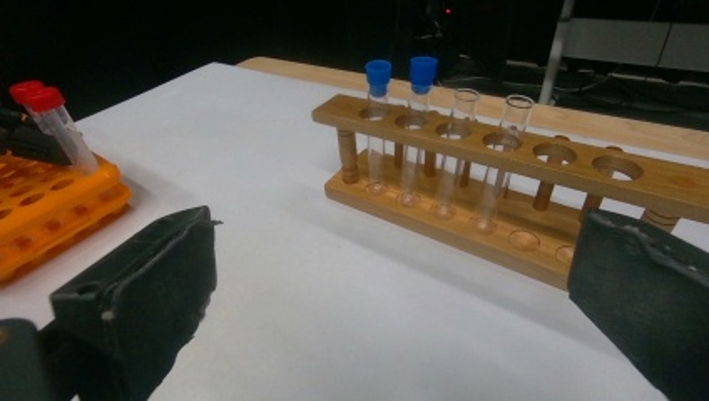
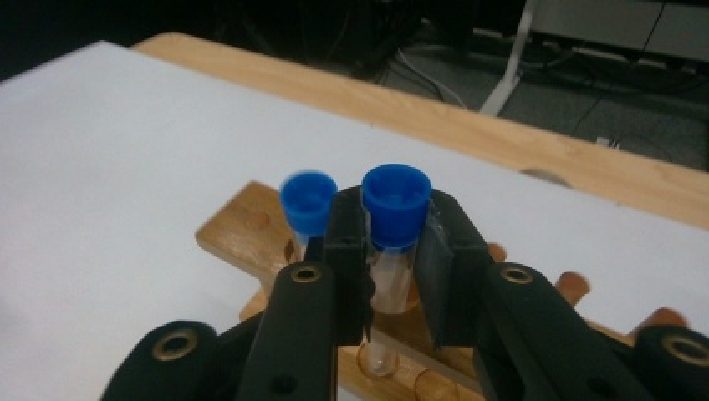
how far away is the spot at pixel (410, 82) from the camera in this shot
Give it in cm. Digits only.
161.1

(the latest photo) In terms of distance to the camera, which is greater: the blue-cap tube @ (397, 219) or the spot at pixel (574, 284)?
spot at pixel (574, 284)

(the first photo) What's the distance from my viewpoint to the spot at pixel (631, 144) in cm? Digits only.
37.7

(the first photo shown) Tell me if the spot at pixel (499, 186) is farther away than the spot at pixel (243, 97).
No.

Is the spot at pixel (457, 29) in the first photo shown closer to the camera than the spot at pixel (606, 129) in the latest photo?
No.

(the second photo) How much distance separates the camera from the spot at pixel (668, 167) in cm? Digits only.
31.2

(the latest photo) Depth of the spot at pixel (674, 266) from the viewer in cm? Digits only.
22.4

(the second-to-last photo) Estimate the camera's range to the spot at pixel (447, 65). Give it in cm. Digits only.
201.5

